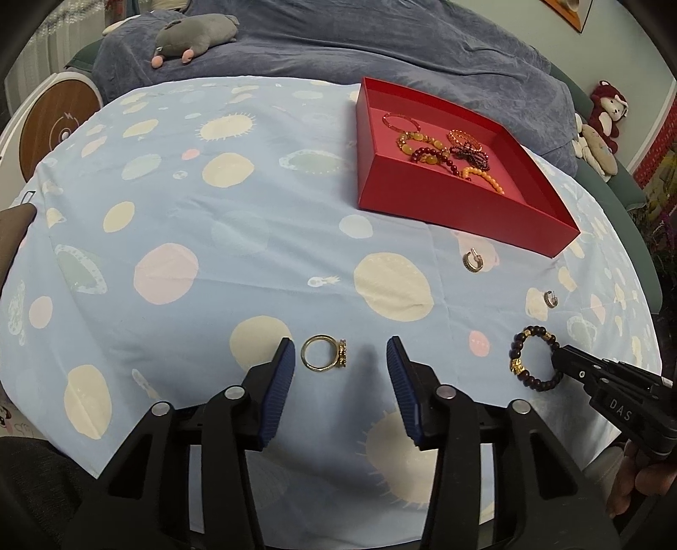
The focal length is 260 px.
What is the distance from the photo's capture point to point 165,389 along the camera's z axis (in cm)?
10.4

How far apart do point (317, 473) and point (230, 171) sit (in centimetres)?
22.4

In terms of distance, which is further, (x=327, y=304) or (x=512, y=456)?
(x=327, y=304)

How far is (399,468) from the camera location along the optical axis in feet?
0.346

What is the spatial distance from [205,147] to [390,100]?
0.262 meters

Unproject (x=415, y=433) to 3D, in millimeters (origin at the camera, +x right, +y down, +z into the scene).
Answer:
(23, 49, 67)

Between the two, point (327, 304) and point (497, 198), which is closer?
point (327, 304)

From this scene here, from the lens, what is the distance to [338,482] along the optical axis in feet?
0.321

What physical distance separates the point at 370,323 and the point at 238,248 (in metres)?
0.095

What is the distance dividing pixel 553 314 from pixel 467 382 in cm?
13.4

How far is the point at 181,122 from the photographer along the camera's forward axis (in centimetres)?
23.9

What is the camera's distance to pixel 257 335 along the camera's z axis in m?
0.133

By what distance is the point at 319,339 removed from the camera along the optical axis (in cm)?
13.8

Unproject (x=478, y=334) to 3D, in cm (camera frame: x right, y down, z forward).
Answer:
(9.6, 4.1, 15.7)

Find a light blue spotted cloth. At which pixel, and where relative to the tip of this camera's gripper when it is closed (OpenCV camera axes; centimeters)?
(211,254), offset (-8.2, -4.8, 2.2)

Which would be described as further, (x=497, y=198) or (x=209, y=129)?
(x=209, y=129)

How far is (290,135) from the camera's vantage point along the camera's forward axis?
0.241 m

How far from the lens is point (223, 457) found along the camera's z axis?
0.049 metres

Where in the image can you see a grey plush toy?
[195,37]

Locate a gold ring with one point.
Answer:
(324,352)
